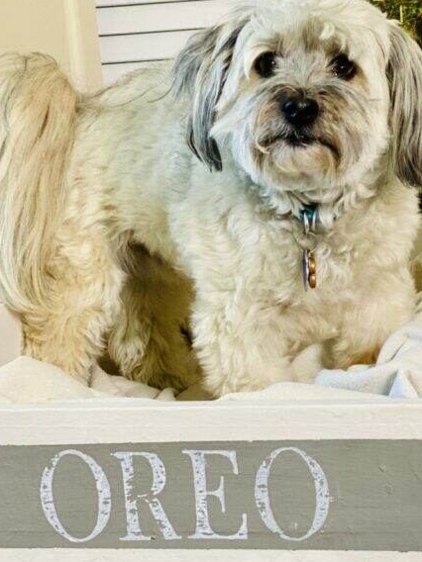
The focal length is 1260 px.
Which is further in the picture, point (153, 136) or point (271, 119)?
point (153, 136)

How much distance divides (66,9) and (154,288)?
0.46 meters

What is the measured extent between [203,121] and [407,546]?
22.4 inches

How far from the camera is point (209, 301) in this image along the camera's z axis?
5.17 feet

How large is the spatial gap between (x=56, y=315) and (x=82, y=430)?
0.48m

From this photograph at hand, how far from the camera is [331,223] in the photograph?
1.52 metres

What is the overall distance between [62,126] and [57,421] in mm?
571

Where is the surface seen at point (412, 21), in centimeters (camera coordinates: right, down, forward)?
(33, -43, 204)

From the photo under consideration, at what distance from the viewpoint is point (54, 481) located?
1.31 m

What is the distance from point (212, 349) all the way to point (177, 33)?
2.43 ft

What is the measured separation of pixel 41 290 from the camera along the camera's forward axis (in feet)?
5.70

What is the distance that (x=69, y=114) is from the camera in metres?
1.75

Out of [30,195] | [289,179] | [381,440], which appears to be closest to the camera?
[381,440]

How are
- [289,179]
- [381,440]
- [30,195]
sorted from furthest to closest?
1. [30,195]
2. [289,179]
3. [381,440]

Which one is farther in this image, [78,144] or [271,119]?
[78,144]

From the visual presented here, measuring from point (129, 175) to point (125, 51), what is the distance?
0.48 metres

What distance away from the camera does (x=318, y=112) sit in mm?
1397

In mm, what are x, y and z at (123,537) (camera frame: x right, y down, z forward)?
(-90, 266, 1313)

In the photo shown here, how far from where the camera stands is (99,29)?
7.01 feet

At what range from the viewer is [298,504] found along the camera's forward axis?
4.13 feet

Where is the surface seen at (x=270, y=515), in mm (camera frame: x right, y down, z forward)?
(60, 237, 1270)

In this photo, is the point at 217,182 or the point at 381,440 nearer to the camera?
the point at 381,440

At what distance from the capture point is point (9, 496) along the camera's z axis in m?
1.33
